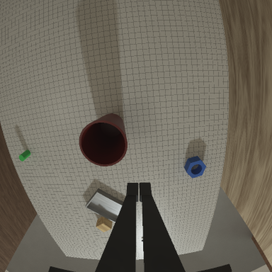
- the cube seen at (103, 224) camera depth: 0.356 meters.
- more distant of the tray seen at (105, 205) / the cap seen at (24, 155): The tray.
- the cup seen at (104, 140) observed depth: 0.286 meters.
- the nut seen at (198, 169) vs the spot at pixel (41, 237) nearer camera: The nut seen at (198, 169).
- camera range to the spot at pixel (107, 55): 0.261 meters.
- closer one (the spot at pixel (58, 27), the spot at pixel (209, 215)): The spot at pixel (58, 27).
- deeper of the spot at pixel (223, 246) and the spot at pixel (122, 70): The spot at pixel (223, 246).
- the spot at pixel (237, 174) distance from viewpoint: 0.622 meters.
